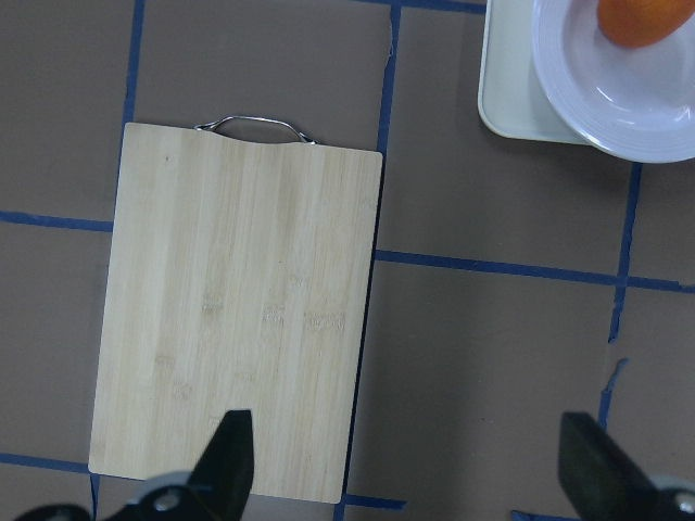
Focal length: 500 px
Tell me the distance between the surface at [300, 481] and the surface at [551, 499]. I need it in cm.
24.1 centimetres
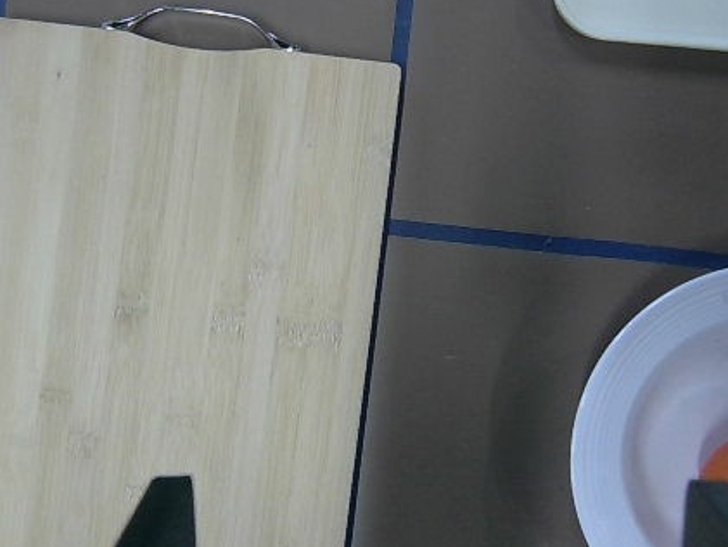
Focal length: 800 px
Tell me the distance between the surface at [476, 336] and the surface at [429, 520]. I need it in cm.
11.5 centimetres
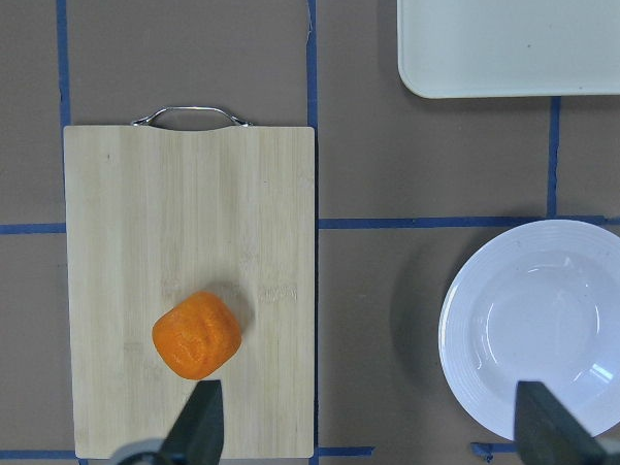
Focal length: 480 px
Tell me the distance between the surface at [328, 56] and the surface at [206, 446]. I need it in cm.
41.1 centimetres
